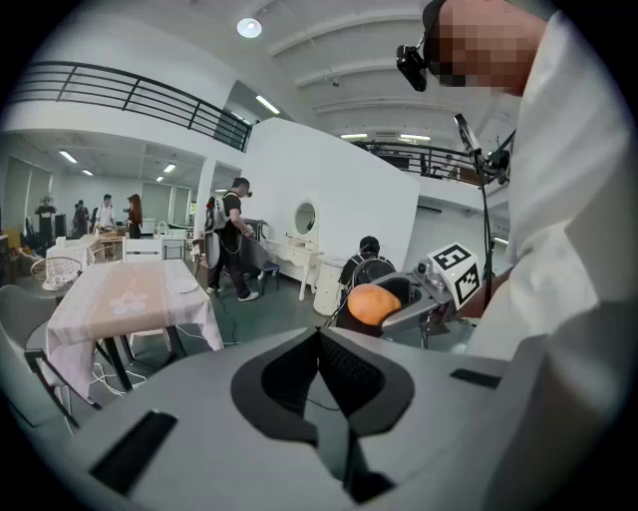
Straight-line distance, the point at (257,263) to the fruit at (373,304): 2.100 m.
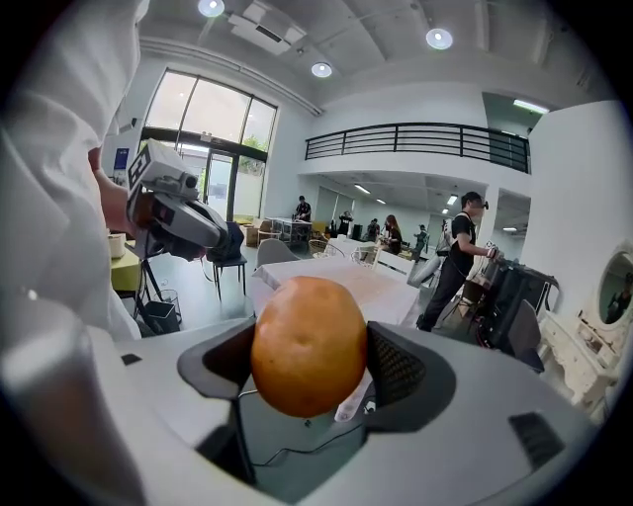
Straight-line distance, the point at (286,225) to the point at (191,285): 2.687 m.
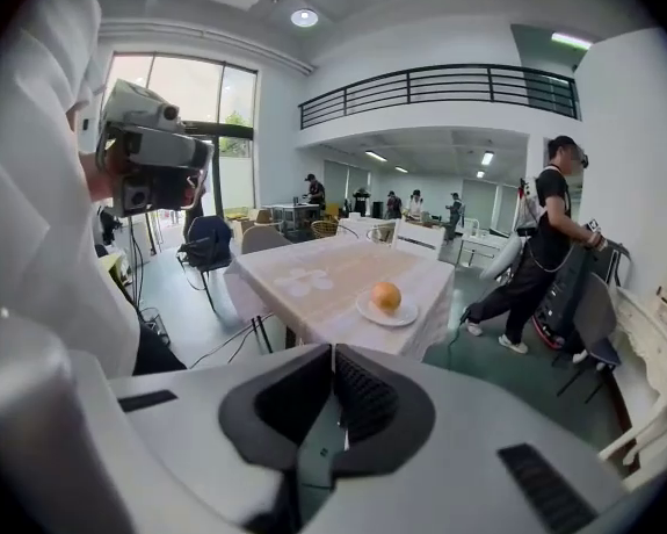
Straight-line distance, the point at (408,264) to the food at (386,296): 0.403 m.
